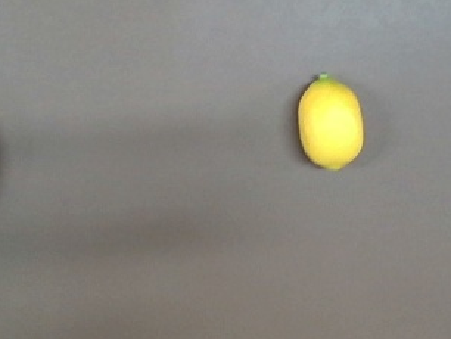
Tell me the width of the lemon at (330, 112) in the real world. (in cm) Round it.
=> 6 cm
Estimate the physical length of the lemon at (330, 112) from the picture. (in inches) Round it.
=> 3 in
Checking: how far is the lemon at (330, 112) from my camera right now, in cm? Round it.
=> 52 cm
